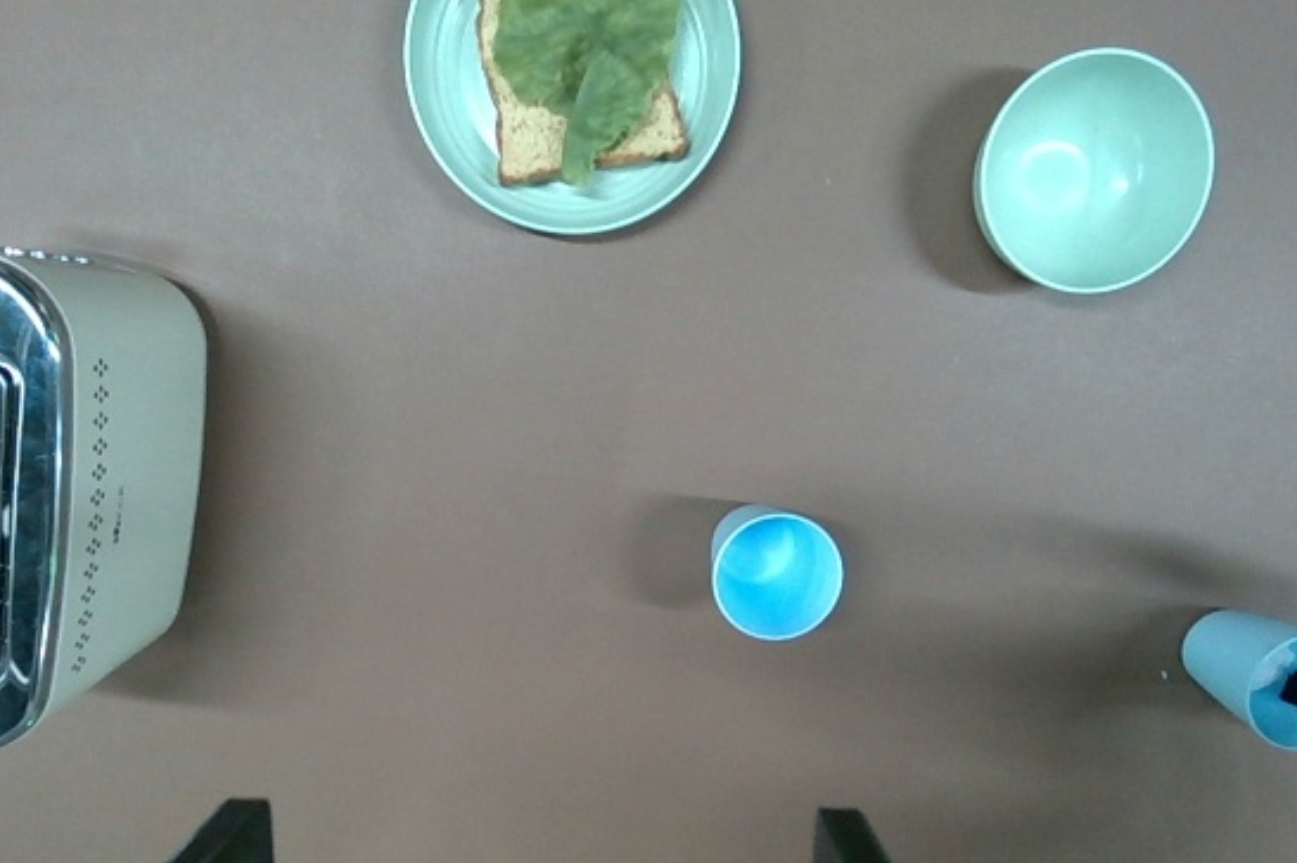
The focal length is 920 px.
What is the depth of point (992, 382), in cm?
60.4
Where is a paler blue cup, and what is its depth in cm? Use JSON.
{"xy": [1241, 655], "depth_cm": 57.8}
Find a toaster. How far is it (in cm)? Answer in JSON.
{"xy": [22, 387], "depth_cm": 42.7}
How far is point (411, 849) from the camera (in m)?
0.667
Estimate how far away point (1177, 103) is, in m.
0.528
